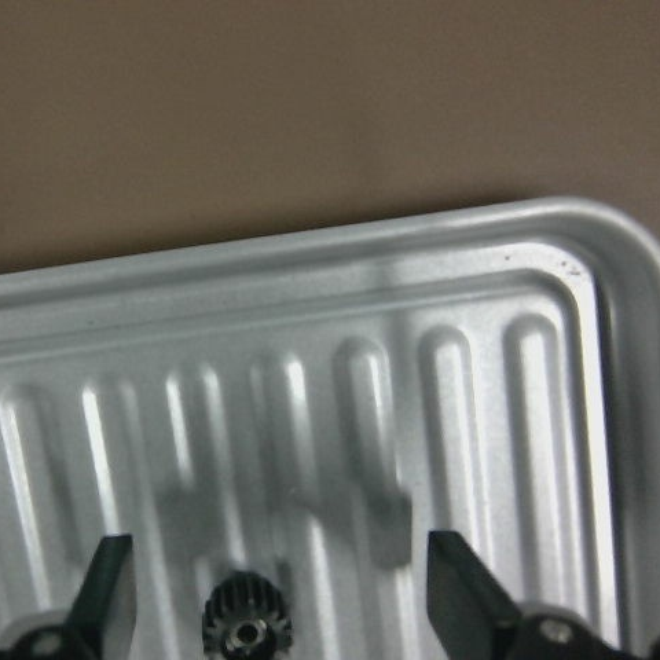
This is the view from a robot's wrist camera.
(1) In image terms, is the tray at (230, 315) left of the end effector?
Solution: yep
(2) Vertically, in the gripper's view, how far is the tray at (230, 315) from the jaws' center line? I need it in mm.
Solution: Around 63 mm up, I think.
